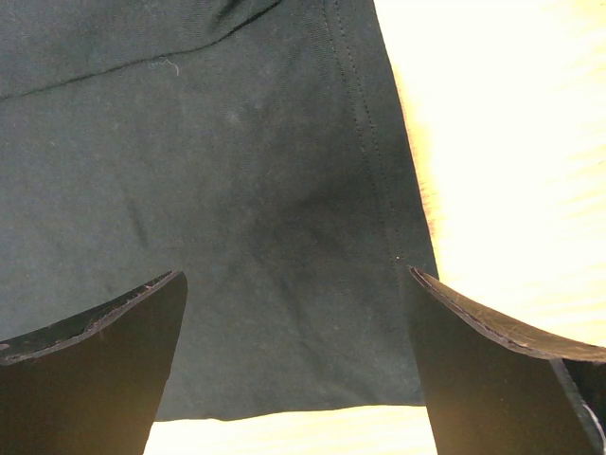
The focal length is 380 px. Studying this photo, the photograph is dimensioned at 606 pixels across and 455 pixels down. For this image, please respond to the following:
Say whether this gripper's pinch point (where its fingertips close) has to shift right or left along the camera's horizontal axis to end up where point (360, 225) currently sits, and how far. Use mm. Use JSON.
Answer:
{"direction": "right", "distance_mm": 32}

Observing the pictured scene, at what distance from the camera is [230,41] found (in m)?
0.16

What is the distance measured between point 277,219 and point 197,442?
18.1 cm

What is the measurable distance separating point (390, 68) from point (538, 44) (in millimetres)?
56

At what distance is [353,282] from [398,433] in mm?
110

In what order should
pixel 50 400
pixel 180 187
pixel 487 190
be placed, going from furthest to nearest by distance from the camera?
pixel 180 187, pixel 487 190, pixel 50 400

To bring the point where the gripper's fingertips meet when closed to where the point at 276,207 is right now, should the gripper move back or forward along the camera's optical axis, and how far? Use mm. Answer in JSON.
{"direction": "forward", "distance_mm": 34}

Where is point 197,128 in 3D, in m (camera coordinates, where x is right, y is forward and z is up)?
(-0.050, 0.174, 0.047)

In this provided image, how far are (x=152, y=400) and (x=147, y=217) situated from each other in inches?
4.14

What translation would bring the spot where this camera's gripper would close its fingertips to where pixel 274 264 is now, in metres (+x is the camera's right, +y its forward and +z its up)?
(-0.011, 0.046, 0.001)

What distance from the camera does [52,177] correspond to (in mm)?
194

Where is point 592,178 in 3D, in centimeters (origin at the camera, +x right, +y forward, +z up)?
(12.3, 15.8, 2.2)

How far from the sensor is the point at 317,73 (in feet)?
0.52

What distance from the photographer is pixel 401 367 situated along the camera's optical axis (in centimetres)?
20.9

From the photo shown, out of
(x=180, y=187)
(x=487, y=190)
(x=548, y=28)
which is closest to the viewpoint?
(x=548, y=28)

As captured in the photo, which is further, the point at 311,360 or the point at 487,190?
the point at 311,360

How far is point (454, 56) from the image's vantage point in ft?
0.49

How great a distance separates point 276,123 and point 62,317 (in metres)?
0.18

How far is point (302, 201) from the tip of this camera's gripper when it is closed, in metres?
0.05

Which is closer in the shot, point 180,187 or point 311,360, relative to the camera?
point 180,187

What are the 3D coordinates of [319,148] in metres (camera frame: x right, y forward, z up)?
(0.007, 0.170, 0.037)

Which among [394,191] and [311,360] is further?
[311,360]

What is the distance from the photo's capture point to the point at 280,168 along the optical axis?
0.18 metres

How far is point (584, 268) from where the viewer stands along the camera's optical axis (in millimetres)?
173

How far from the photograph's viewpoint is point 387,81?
155mm

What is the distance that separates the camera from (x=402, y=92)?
0.16m

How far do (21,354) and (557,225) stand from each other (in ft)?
0.64
